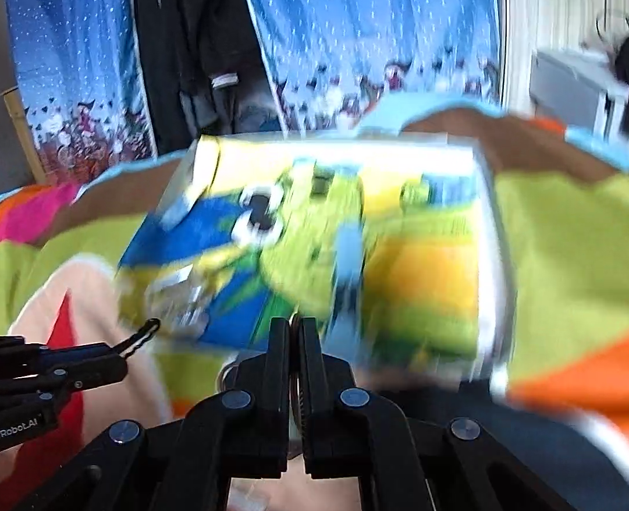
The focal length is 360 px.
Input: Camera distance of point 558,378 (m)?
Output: 0.233
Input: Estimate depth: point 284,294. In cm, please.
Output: 32.8
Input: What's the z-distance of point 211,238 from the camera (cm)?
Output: 37.4
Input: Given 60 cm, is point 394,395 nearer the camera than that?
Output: Yep
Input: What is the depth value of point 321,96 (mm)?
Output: 922
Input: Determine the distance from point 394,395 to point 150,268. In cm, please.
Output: 26.2
